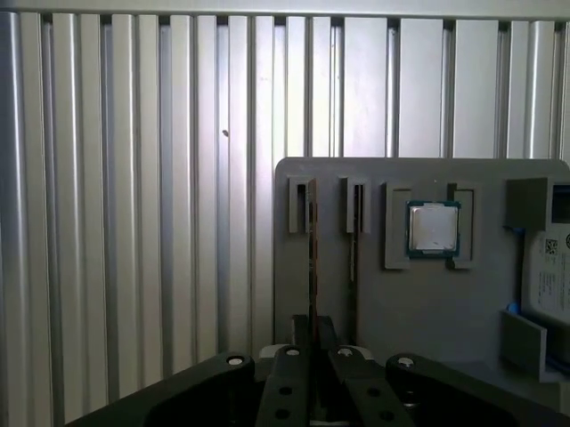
the square silver processor chip at column 432, row 226_width	0.032 m
